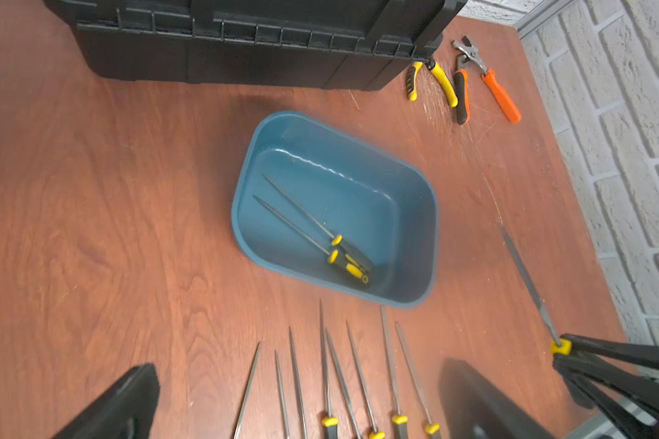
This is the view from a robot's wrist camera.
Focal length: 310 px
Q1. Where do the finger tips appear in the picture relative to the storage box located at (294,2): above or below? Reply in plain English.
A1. The finger tips appear below the storage box located at (294,2) in the picture.

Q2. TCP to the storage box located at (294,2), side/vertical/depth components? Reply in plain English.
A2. 0.7 cm to the left, 11.0 cm up and 26.8 cm forward in the gripper frame.

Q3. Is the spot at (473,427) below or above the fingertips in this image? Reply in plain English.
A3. In the image, the spot at (473,427) is below the fingertips.

